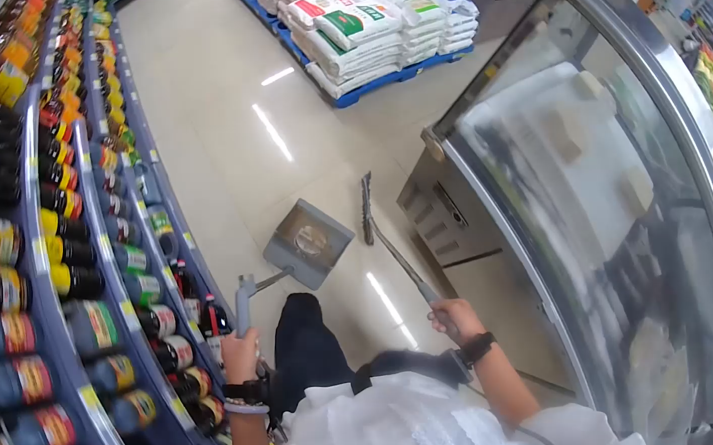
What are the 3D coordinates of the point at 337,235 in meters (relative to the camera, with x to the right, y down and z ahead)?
(-0.078, 0.054, 1.247)

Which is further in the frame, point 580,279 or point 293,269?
point 293,269

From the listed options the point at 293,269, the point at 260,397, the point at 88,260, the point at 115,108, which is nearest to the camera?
the point at 260,397

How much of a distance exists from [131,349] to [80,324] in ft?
0.553

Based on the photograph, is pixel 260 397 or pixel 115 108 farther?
pixel 115 108

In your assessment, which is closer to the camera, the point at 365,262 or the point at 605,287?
the point at 605,287

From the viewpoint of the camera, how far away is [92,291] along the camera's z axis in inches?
22.58

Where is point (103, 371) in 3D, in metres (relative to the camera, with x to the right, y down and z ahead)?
(-0.564, 0.327, 0.457)

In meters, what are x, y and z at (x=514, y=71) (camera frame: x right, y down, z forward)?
(0.536, -0.515, 0.855)

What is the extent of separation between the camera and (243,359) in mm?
413

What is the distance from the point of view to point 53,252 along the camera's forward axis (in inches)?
18.96

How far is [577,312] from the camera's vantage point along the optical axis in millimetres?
628

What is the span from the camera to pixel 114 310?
615mm

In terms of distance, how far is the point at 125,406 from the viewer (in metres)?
0.460

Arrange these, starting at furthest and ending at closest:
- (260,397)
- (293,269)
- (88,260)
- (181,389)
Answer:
(293,269) > (181,389) > (88,260) > (260,397)

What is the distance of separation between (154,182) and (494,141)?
1.437 m

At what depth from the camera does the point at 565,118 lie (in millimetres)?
600

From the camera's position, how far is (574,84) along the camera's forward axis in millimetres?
689

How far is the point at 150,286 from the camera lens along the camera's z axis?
86.2cm

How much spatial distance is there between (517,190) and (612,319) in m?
0.484

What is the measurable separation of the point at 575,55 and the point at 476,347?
1084 mm

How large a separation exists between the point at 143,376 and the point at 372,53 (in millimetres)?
1572

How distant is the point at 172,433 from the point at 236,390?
0.435 meters
